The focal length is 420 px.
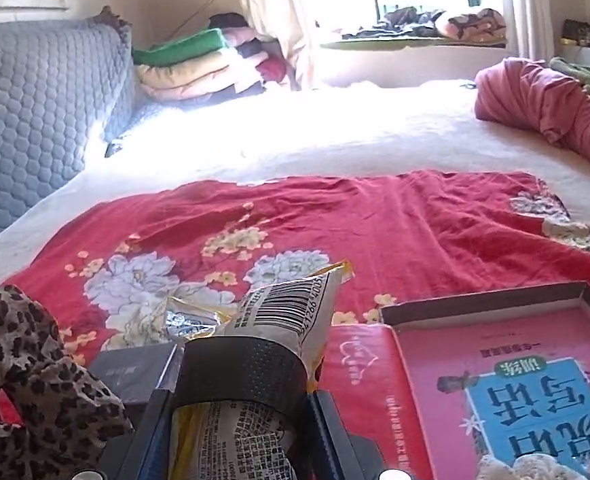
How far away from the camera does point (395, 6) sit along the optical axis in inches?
123.09

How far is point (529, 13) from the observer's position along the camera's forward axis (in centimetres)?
224.7

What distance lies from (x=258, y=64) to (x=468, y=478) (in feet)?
7.792

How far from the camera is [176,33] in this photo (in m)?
2.513

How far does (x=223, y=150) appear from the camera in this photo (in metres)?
1.039

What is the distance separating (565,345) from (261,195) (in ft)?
1.627

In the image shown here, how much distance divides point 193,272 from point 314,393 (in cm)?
42.5

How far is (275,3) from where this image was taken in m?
2.352

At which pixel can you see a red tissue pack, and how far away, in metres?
(362, 385), 0.205 metres

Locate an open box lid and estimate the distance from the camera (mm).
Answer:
(512, 300), 345 mm

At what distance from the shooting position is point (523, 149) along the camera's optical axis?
0.836 metres

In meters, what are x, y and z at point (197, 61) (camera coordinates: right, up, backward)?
(-0.426, 0.835, -1.783)

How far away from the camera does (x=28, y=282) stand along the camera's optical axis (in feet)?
1.684

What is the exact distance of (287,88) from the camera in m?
2.460

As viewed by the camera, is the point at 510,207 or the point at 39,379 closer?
the point at 39,379

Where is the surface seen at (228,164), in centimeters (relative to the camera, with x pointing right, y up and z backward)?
(-14.6, 17.1, -92.5)

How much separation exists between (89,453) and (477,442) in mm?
239

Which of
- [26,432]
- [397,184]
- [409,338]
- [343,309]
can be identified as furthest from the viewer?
[397,184]

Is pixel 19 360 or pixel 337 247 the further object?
pixel 337 247
